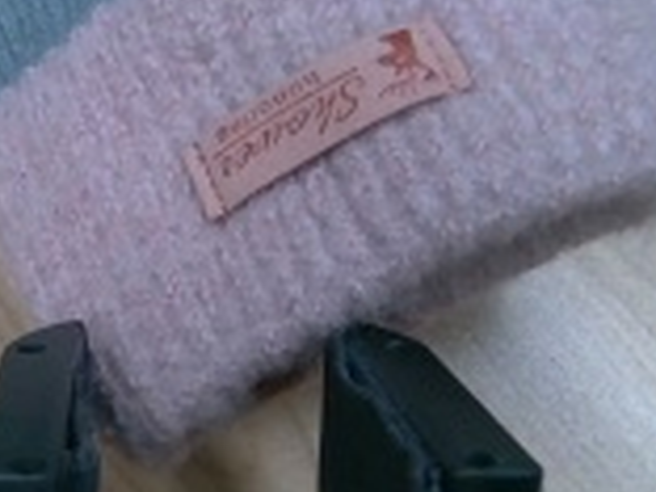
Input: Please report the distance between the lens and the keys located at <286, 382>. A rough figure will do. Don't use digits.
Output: not found
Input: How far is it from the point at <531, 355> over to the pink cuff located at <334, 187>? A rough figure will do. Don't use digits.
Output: five centimetres
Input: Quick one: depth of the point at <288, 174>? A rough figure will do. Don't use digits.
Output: eleven centimetres
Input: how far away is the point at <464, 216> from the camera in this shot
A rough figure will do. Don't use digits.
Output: ten centimetres
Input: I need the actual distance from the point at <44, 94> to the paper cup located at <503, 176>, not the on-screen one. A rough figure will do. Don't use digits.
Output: not visible
